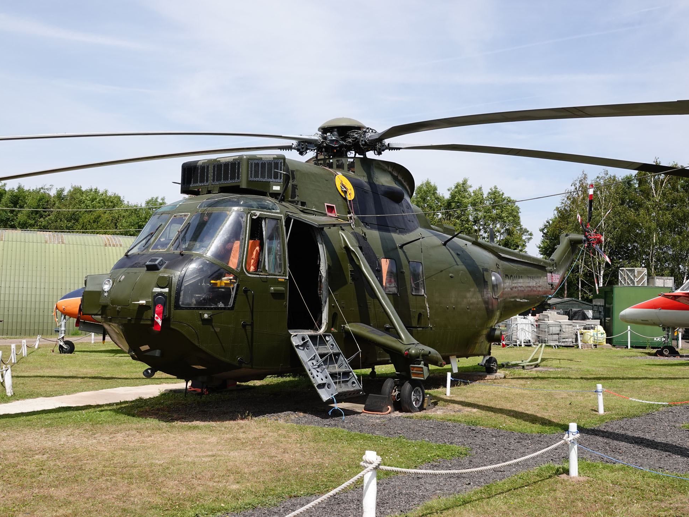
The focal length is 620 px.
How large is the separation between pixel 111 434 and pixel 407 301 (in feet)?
22.8

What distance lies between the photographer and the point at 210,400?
12.7 m

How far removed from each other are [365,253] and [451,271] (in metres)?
3.44

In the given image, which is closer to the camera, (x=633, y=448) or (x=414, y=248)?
(x=633, y=448)

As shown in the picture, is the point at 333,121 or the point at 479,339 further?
the point at 479,339

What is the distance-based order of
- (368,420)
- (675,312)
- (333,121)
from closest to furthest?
(368,420) → (333,121) → (675,312)

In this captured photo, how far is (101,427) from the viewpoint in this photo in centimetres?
971

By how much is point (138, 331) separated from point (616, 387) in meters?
12.2

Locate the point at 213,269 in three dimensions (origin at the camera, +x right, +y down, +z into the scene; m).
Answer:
(-2.11, 0.18, 9.89)

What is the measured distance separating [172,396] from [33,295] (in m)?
24.5

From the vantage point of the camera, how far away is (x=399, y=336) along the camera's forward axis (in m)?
12.0

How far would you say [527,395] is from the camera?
1423 cm

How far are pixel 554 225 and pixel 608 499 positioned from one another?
2227 inches

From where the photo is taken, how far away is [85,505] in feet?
19.7

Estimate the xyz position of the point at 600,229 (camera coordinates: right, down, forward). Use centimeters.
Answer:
(2162, -248, 5234)

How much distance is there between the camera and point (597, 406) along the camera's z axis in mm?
12505

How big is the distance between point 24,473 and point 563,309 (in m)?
42.3

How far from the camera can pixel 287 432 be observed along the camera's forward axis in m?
9.65

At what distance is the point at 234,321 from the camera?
10113 millimetres

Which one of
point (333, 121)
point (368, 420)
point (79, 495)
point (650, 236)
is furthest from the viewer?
point (650, 236)

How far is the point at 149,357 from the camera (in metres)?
9.92

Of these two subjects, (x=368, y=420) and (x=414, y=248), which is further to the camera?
(x=414, y=248)

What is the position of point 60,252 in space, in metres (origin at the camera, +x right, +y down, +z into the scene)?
(-16.40, -0.33, 35.51)
